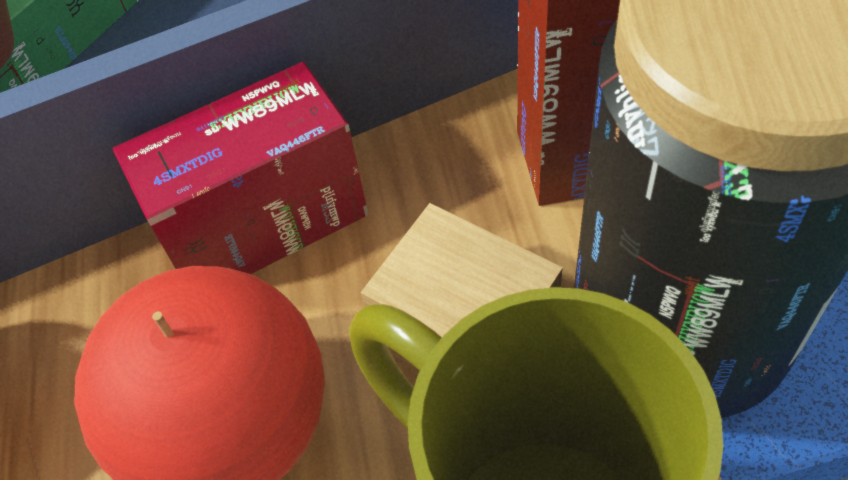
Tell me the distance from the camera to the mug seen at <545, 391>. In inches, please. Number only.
10.1
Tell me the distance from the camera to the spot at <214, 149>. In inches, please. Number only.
11.9
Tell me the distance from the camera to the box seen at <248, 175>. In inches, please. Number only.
11.7
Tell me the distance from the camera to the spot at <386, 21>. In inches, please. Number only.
13.1
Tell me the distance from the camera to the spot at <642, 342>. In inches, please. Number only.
8.4
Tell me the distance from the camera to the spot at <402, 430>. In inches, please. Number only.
11.8
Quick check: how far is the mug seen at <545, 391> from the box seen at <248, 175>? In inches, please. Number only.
4.7
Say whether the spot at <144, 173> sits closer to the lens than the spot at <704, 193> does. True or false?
False
